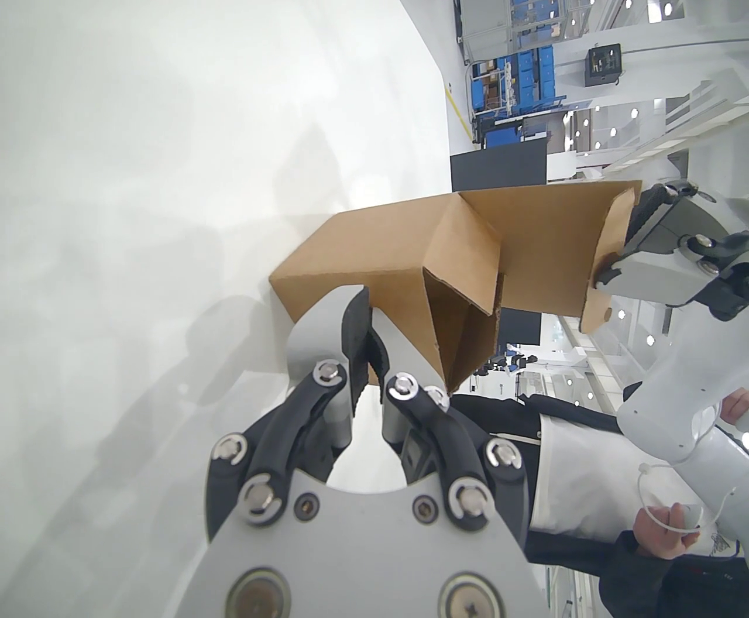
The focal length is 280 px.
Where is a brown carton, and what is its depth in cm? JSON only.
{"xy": [440, 263], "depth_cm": 12.5}
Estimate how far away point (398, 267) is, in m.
0.121
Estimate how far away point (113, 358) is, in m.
0.087
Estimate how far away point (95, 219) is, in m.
0.082
